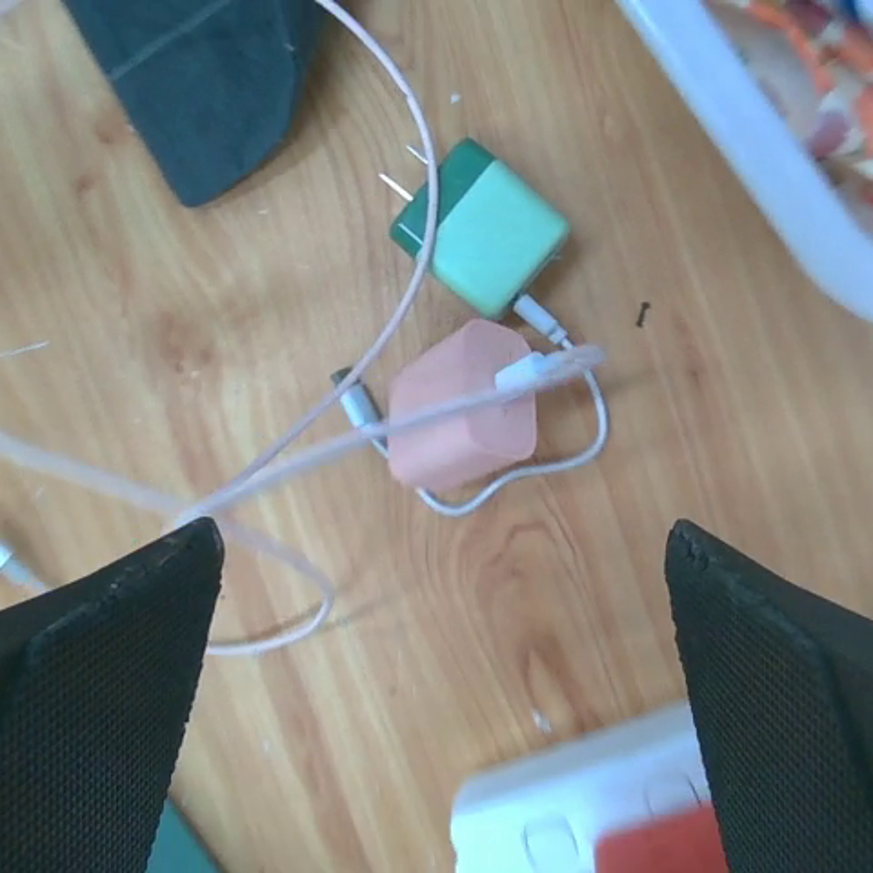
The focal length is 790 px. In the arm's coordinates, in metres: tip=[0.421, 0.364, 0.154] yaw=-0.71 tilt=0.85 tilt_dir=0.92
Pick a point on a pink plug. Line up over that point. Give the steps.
Pink plug: at (471, 444)
Where the gripper would land: (483, 481)
Error right in the picture ~ -0.001 m
Error up in the picture ~ 0.015 m
Picture right, in the arm's axes = (cos(yaw), sin(yaw)) = (cos(-0.71), sin(-0.71)) = (0.758, -0.652)
Picture up, in the arm's axes = (-sin(yaw), cos(yaw)) = (0.652, 0.758)
Move = error right * picture right + error up * picture up = -0.001 * (0.758, -0.652) + 0.015 * (0.652, 0.758) = (0.009, 0.012) m
New position = tip + move = (0.421, 0.364) + (0.009, 0.012) = (0.430, 0.376) m
Distance to move = sqrt(0.009**2 + 0.012**2) = 0.015 m
Lined up before the move (within 0.02 m)? 0.015 < 0.02, so yes
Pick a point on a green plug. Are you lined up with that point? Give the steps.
Green plug: at (504, 228)
Where the gripper would land: (483, 481)
Error right in the picture ~ 0.008 m
Error up in the picture ~ 0.082 m
Picture right, in the arm's axes = (cos(yaw), sin(yaw)) = (cos(-0.71), sin(-0.71)) = (0.758, -0.652)
Picture up, in the arm's axes = (-sin(yaw), cos(yaw)) = (0.652, 0.758)
Move = error right * picture right + error up * picture up = 0.008 * (0.758, -0.652) + 0.082 * (0.652, 0.758) = (0.060, 0.057) m
New position = tip + move = (0.421, 0.364) + (0.060, 0.057) = (0.481, 0.421) m
Distance to move = sqrt(0.060**2 + 0.057**2) = 0.083 m
Lined up (within 0.02 m)? 0.083 >= 0.02, so no
